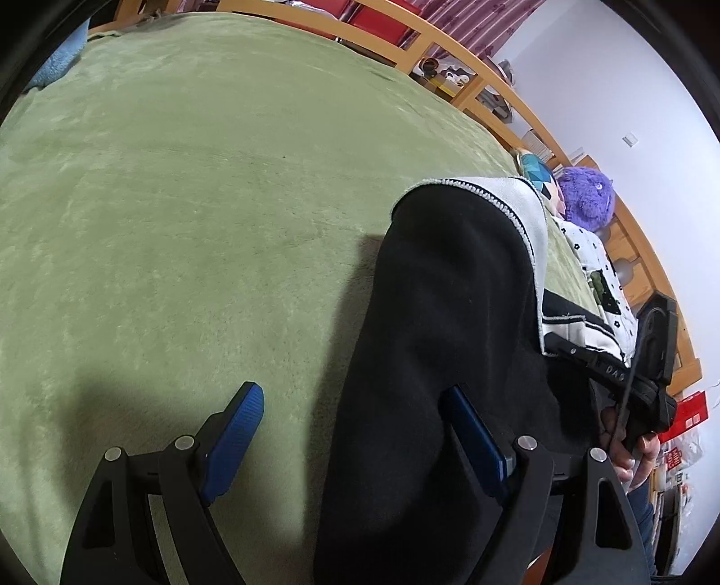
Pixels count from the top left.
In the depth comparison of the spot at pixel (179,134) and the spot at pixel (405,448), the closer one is the spot at pixel (405,448).
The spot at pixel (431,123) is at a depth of 501 mm.
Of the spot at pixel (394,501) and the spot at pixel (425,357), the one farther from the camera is the spot at pixel (425,357).
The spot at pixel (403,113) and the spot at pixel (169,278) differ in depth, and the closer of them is the spot at pixel (169,278).
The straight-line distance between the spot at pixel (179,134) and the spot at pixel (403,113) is 447 mm.
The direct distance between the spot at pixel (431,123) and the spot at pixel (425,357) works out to 611 mm.
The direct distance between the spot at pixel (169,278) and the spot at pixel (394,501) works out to 140 mm.
